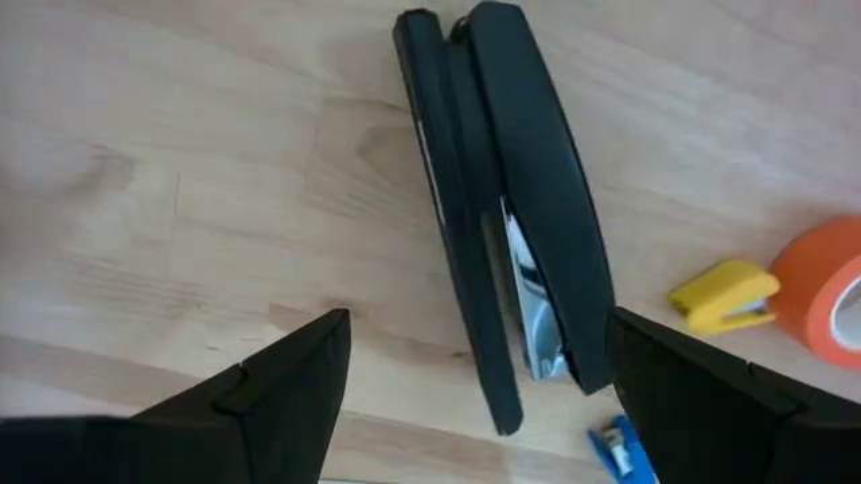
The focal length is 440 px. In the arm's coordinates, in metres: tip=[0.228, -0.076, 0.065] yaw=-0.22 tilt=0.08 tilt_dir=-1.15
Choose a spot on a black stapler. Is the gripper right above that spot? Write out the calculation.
Black stapler: at (505, 214)
Going straight down, the gripper lands at: (456, 241)
Offset right in the image ~ 0.017 m
Offset up in the image ~ 0.011 m
Image right, in the arm's axes = (cos(yaw), sin(yaw)) = (cos(-0.22), sin(-0.22)) = (0.976, -0.218)
Image up, in the arm's axes = (-sin(yaw), cos(yaw)) = (0.218, 0.976)
Move = offset right * image right + offset up * image up = 0.017 * (0.976, -0.218) + 0.011 * (0.218, 0.976) = (0.019, 0.007) m
Target = tip + move = (0.228, -0.076) + (0.019, 0.007) = (0.247, -0.069) m
Length of the move = sqrt(0.019**2 + 0.007**2) = 0.02025 m
Lined up (within 0.02 m)? 0.02025 >= 0.02, so no
